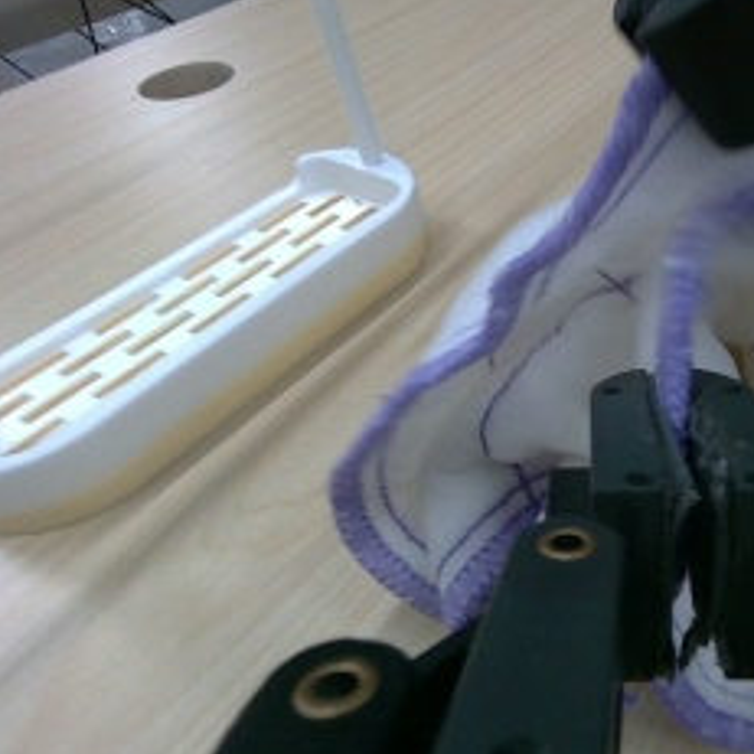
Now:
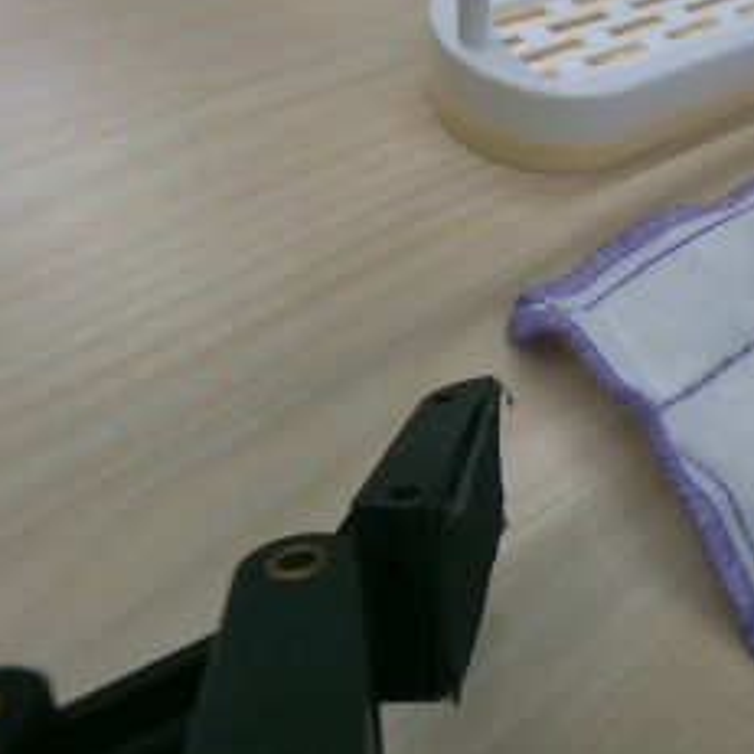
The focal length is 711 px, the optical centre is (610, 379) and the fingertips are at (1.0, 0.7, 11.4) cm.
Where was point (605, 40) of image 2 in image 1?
[124, 362]
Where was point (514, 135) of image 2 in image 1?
[1, 512]
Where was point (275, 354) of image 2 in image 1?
out of view
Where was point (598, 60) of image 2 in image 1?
[112, 387]
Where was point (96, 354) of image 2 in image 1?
out of view
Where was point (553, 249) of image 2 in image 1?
[59, 613]
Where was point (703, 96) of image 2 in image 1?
[218, 384]
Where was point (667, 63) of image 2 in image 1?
[160, 371]
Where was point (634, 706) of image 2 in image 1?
out of view
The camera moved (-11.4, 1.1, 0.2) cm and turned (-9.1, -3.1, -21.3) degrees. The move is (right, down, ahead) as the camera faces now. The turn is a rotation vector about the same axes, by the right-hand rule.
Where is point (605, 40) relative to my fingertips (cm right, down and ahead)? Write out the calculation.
Match in image 1: (124, 362)
Lens distortion: small
Corrected for the turn = (124, 362) rotated by (9.1, 3.1, 21.3) degrees = (221, 82)
Parallax in x = 221 − 605 = -384 px
Pixels from centre = 221 − 610 = -389 px
Depth = (focal length × move right − pixels from centre × move ahead) / parallax = (711 × (-11.4) − (-389) × 0.2) / (-384) = (-8105.4 − (-77.8)) / (-384) = -8027.6 / (-384) = 20.9 cm
Right of the camera = (x − centre x) × depth / focal length = (605 − 610) × 20.9 / 711 = -0.1 cm
Down from the camera = (y − centre y) × depth / focal length = (40 − 379) × 20.9 / 711 = -10.0 cm
From the fingertips = (right, down, depth) − fingertips = (-0.1, -10.0, 20.9) − (1.0, 0.7, 11.4) = (-1.1, -10.7, 9.5) cm
Between the fingers? no
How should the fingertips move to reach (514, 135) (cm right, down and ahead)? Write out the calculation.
Match in image 1: (1, 512)
Lens distortion: small
Corrected for the turn = (1, 512) rotated by (9.1, 3.1, 21.3) degrees = (74, 183)
Parallax in x = 74 − 514 = -440 px
Pixels from centre = 74 − 610 = -536 px
Depth = (focal length × move right − pixels from centre × move ahead) / parallax = (711 × (-11.4) − (-536) × 0.2) / (-440) = (-8105.4 − (-107.2)) / (-440) = -7998.2 / (-440) = 18.2 cm
Right of the camera = (x − centre x) × depth / focal length = (514 − 610) × 18.2 / 711 = -2.5 cm
Down from the camera = (y − centre y) × depth / focal length = (135 − 379) × 18.2 / 711 = -6.2 cm
From the fingertips = (right, down, depth) − fingertips = (-2.5, -6.2, 18.2) − (1.0, 0.7, 11.4) = (-3.5, -6.9, 6.8) cm
Between the fingers? no
